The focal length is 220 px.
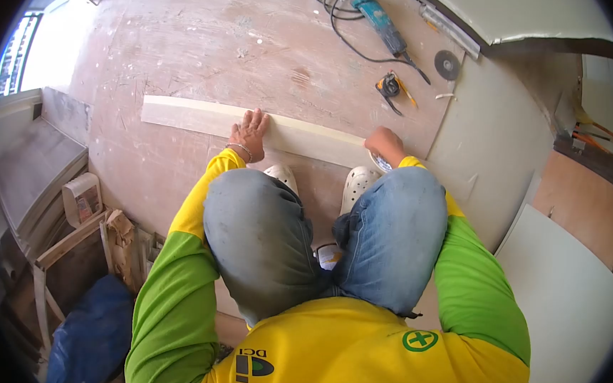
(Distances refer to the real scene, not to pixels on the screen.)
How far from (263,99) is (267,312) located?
1.688 ft

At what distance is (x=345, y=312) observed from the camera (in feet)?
0.934

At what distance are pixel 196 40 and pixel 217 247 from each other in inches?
23.86

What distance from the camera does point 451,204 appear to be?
12.07 inches

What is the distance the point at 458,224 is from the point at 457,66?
0.594 metres

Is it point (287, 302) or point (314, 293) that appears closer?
point (287, 302)

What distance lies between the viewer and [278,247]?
257 millimetres

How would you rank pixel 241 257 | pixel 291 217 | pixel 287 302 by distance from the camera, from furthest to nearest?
pixel 287 302, pixel 291 217, pixel 241 257

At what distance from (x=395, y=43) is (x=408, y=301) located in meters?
0.606

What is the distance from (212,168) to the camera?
0.384 meters

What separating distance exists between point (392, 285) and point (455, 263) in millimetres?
98

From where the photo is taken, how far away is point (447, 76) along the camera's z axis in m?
0.537

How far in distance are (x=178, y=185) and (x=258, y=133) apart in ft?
1.103

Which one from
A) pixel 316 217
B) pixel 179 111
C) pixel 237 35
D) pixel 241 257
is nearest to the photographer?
pixel 241 257

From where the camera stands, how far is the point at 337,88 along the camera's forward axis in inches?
21.89

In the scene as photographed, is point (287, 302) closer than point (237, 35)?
Yes

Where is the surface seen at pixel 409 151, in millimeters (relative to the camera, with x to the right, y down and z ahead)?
(323, -125, 633)

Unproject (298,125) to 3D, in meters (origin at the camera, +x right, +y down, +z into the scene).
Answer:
(-0.023, -0.173, 0.564)

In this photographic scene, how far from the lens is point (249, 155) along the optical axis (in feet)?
1.474

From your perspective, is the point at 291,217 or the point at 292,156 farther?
the point at 292,156

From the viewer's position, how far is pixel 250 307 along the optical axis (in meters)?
0.307

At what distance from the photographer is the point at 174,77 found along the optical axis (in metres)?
0.521

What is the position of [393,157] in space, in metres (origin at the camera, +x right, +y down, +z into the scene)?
(0.191, -0.074, 0.454)
